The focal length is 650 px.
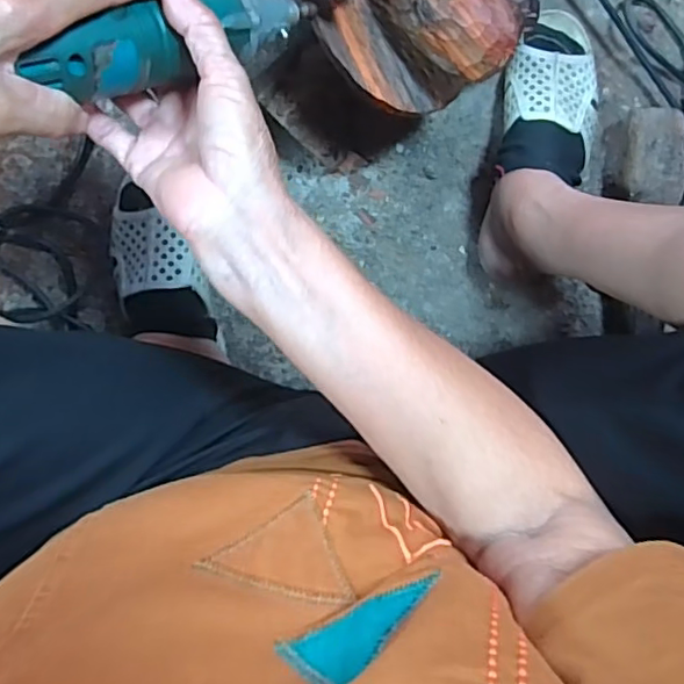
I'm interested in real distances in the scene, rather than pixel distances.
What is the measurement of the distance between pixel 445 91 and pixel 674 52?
24.7 cm

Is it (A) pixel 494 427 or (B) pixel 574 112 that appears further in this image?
(B) pixel 574 112

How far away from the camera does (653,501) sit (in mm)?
292

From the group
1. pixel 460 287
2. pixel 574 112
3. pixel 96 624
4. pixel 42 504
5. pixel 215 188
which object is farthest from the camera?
pixel 460 287

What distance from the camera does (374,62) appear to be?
425 mm

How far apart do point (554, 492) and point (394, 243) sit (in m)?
0.33

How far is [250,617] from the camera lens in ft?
1.01

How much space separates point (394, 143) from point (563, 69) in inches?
6.52

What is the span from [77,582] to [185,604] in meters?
0.04

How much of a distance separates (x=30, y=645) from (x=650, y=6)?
616 mm

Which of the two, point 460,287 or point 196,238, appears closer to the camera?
point 196,238

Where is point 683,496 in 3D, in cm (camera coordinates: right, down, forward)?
(14.6, 6.3, 27.5)

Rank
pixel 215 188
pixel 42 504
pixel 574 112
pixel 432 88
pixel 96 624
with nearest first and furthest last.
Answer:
1. pixel 96 624
2. pixel 215 188
3. pixel 42 504
4. pixel 432 88
5. pixel 574 112

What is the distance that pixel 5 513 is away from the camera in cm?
37.7

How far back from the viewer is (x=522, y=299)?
1.984 feet

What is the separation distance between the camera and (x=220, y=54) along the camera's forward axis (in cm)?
31.4

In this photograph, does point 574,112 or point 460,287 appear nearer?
point 574,112

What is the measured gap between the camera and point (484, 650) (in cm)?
23.8

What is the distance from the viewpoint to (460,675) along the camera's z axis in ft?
0.75

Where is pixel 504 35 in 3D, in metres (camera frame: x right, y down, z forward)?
(0.106, -0.200, 0.383)

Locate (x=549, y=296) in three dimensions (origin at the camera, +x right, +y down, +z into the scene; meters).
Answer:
(0.200, -0.046, 0.600)

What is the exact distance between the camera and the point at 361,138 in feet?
1.77

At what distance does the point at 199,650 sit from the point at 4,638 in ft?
0.22
